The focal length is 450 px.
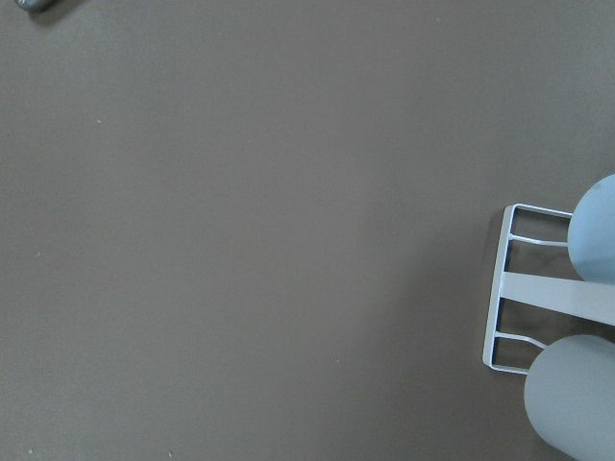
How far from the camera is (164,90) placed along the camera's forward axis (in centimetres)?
36.6

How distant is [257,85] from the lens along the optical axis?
0.368 meters

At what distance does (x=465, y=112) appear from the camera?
370 mm

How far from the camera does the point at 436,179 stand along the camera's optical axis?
367 millimetres

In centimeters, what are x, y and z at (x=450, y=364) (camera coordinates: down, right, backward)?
(10.6, 11.5, -36.1)

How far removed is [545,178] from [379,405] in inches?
9.09

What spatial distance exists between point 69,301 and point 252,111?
0.693 feet

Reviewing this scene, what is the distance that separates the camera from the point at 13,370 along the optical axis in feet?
1.157

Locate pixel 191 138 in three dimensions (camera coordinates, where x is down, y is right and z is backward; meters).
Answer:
(-0.077, -0.095, -0.365)

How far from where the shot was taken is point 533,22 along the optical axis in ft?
1.231

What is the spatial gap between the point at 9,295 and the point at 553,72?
0.482 metres

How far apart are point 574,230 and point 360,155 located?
163mm

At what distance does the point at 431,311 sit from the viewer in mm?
362

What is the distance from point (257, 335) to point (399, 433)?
0.138 m

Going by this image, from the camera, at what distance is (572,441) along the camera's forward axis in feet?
0.835

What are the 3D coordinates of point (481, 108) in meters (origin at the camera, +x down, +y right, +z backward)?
(-0.104, 0.144, -0.371)

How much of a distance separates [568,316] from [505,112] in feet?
0.574

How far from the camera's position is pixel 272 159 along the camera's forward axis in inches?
14.37
